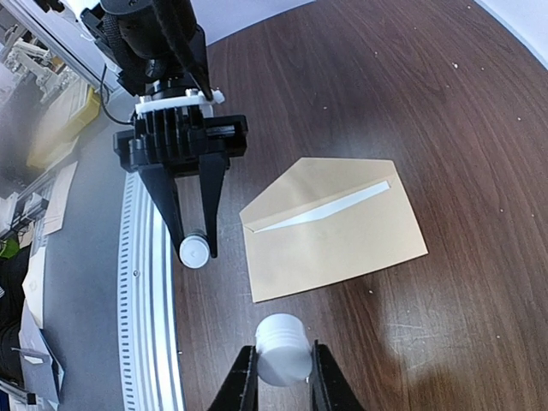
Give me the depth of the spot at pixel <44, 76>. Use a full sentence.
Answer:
The range from the camera to the spot at pixel <44, 76> is 98.0 cm.
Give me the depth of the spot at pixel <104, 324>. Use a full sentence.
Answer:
The range from the camera to the spot at pixel <104, 324> is 42.2 cm.
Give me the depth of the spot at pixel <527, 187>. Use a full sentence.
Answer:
The range from the camera to the spot at pixel <527, 187> is 27.5 cm.
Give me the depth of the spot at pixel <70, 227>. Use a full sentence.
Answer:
The range from the camera to the spot at pixel <70, 227> is 57.1 cm.
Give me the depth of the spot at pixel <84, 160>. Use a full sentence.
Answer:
The range from the camera to the spot at pixel <84, 160> is 66.2 cm.
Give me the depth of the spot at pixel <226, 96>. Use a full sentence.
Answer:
The range from the camera to the spot at pixel <226, 96> is 53.4 cm.
